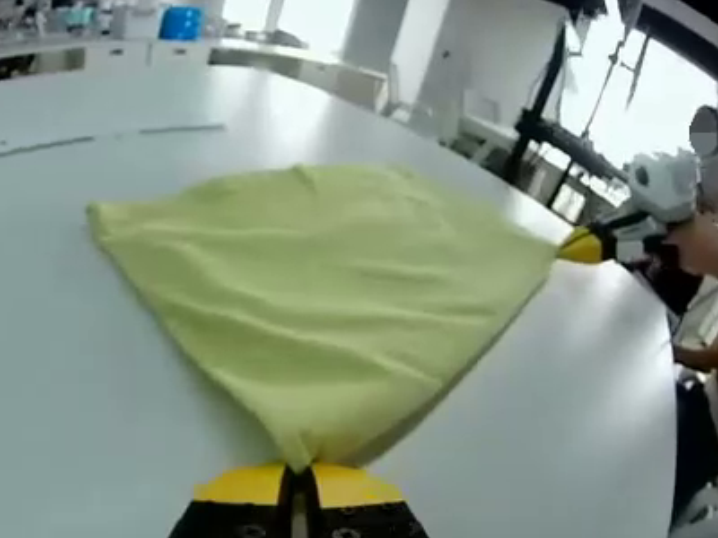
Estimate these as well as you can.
- How far is pixel (329, 250) from me, looking through this camera? In cm, please.
- The depth is 22.6 centimetres.
- What's the camera's distance to pixel (105, 289)? In cm, please.
- Pixel (105, 289) sits about 15.2 centimetres away.
- How far into the scene is pixel (223, 226), counting from the camera? In cm, please.
- 21.3 centimetres from the camera.
- Can you tell how far pixel (451, 440) is from the camera? In cm, please.
- Around 14.8 centimetres.
- Compared to pixel (119, 483), how much farther from the lens is pixel (485, 149)? In cm, please.
- About 190.2 centimetres.
- What depth does the camera see pixel (379, 20) at? In cm, please.
- Estimated at 347.6 centimetres.
- Let me check the distance from pixel (379, 20) to pixel (223, 226). In cm, please.
- It comes to 422.2 centimetres.
